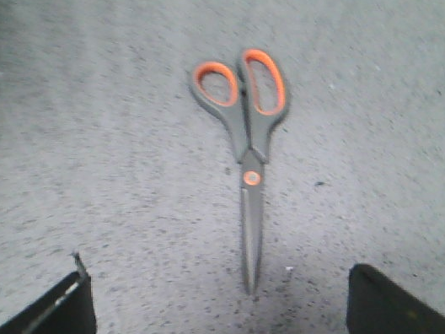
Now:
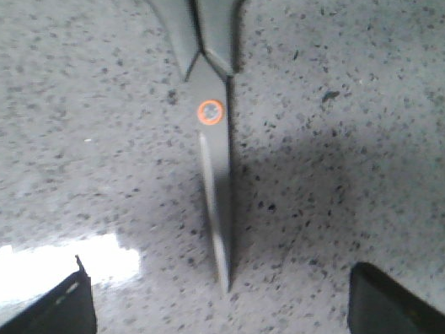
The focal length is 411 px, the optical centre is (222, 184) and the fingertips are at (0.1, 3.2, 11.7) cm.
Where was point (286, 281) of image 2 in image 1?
[291, 292]
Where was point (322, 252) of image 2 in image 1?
[315, 275]
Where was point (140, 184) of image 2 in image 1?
[201, 216]
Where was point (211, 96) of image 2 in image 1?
[253, 170]
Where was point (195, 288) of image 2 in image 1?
[229, 289]
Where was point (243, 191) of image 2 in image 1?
[266, 229]
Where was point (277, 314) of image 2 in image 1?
[284, 315]
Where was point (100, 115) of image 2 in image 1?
[183, 173]
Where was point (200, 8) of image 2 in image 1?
[251, 126]
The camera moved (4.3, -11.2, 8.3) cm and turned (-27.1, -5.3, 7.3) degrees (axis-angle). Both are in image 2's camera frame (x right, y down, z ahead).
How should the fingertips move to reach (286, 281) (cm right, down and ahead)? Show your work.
Match in image 1: (291, 292)
Lens distortion: small
Corrected for the turn = (291, 292) rotated by (27.1, 5.3, -7.3) degrees = (332, 82)
Disparity in y = 82 - 281 = -199 px
Pixels from centre = 82 - 184 = -102 px
Depth = (focal length · move down - pixels from centre · move ahead) / disparity = (411 · (-11.2) - (-102) · 8.3) / (-199) = (-4603.2 - (-846.6)) / (-199) = -3756.6 / (-199) = 18.9 cm
Right of the camera = (x - centre x) · depth / focal length = (286 - 222) · 18.9 / 411 = 2.9 cm
Down from the camera = (y - centre y) · depth / focal length = (281 - 184) · 18.9 / 411 = 4.5 cm
From the fingertips = (right, down, depth) - fingertips = (2.9, 4.5, 18.9) - (0.1, 3.2, 11.7) = (2.8, 1.3, 7.2) cm
Would closing now pinch that exact spot? no
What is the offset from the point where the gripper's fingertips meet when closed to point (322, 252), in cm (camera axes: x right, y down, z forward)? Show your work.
Match in image 1: (315, 275)
Lens distortion: small
Corrected for the turn = (315, 275) rotated by (27.1, 5.3, -7.3) degrees = (357, 61)
Disparity in y = 61 - 252 = -191 px
Pixels from centre = 61 - 184 = -123 px
Depth = (focal length · move down - pixels from centre · move ahead) / disparity = (411 · (-11.2) - (-123) · 8.3) / (-191) = (-4603.2 - (-1020.9)) / (-191) = -3582.3 / (-191) = 18.8 cm
Right of the camera = (x - centre x) · depth / focal length = (322 - 222) · 18.8 / 411 = 4.6 cm
Down from the camera = (y - centre y) · depth / focal length = (252 - 184) · 18.8 / 411 = 3.1 cm
From the fingertips = (right, down, depth) - fingertips = (4.6, 3.1, 18.8) - (0.1, 3.2, 11.7) = (4.5, -0.1, 7.1) cm
Would closing now pinch that exact spot? no
